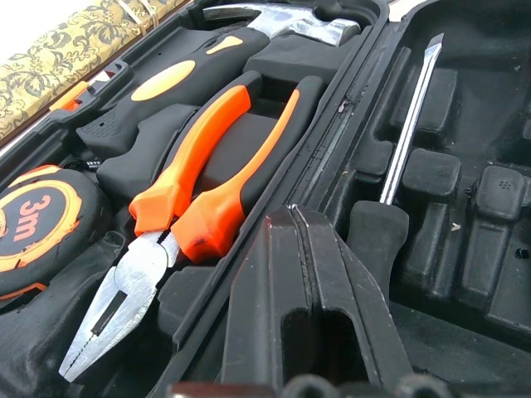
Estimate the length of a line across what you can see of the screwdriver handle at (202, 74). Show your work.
Actual size ≈ 11.3 cm
Opposite edges: (88, 145), (266, 35)
Size in pixels = √((266 - 88)² + (145 - 35)²) = 209 px
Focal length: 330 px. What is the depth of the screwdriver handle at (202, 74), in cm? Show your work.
Depth = focal length · actual size / size in pixels = 330 · 11.3 / 209 = 17.8 cm
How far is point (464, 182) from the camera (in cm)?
11.9
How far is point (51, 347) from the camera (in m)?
0.099
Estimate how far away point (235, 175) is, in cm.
13.4
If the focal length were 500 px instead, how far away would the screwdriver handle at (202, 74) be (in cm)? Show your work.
Depth = focal length · actual size / size in pixels = 500 · 11.3 / 209 = 27.0 cm
